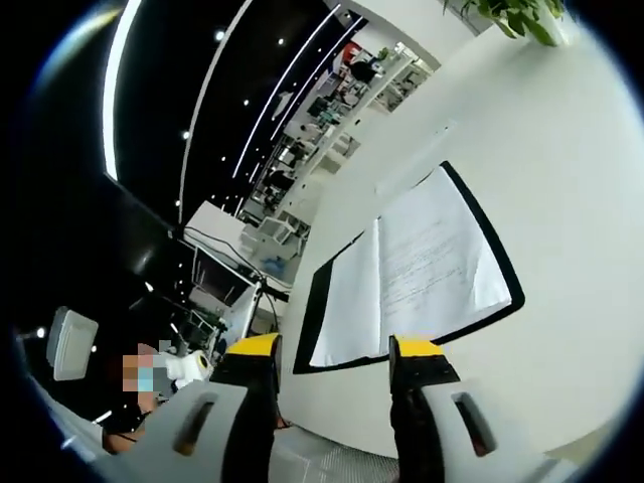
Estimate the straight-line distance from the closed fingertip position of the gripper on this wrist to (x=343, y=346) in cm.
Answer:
25.3

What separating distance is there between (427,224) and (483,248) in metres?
0.123

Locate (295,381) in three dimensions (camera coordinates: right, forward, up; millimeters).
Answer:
(-82, 415, -315)

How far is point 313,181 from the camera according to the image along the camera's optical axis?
270.3 cm

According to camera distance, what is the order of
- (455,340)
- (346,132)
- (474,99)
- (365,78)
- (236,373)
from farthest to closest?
1. (365,78)
2. (346,132)
3. (474,99)
4. (455,340)
5. (236,373)

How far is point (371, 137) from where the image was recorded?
3.129 feet

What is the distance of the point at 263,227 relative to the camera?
3.506m

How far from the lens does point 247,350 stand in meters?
0.087

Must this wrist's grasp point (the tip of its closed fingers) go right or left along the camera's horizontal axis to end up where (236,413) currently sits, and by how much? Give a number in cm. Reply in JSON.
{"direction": "left", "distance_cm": 3.3}

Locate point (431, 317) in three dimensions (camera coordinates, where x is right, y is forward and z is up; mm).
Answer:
(123, 229, -88)

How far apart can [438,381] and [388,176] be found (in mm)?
570

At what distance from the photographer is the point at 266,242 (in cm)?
370.1

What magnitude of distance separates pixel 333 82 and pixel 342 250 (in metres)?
5.058

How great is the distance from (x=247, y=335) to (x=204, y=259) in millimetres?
293

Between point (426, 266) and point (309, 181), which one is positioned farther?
point (309, 181)

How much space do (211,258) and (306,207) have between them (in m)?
2.446

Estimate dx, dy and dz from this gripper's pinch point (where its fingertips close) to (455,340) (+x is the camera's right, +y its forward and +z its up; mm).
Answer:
(134, 64, -43)

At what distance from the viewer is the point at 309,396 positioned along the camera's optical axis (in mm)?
342

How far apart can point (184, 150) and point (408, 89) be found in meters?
4.213

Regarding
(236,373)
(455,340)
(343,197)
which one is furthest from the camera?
(343,197)

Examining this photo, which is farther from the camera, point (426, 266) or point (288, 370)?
point (288, 370)

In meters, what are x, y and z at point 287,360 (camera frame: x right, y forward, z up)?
(-0.118, 0.509, -0.312)

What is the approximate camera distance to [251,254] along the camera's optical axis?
4.125m

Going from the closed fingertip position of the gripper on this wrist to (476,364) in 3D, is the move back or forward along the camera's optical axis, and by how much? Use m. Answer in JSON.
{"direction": "forward", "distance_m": 0.026}

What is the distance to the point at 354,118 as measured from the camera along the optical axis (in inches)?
81.70

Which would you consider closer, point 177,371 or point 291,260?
point 177,371

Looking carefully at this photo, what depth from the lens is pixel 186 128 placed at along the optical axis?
7.236ft
